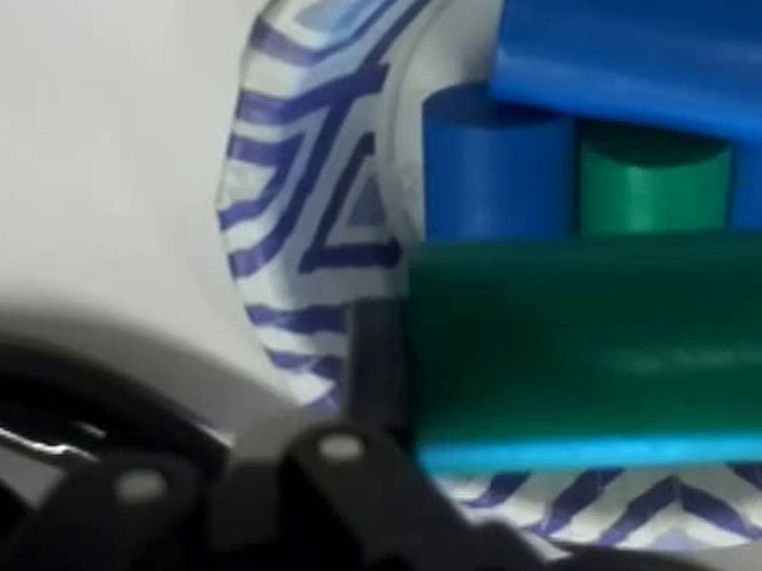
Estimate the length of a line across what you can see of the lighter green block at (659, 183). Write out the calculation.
Real span: about 2.7 cm
Edges: (578, 180), (728, 186)
Apparent span = sqrt((728 - 578)^2 + (186 - 180)^2) = 150 px
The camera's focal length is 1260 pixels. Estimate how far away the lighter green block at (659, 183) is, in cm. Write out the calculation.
Depth = focal length * real span / apparent span = 1260 * 2.7 / 150 = 22.7 cm
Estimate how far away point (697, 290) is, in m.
0.159
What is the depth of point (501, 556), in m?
0.098
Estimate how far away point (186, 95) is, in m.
0.262
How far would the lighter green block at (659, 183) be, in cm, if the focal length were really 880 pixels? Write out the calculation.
Depth = focal length * real span / apparent span = 880 * 2.7 / 150 = 15.8 cm
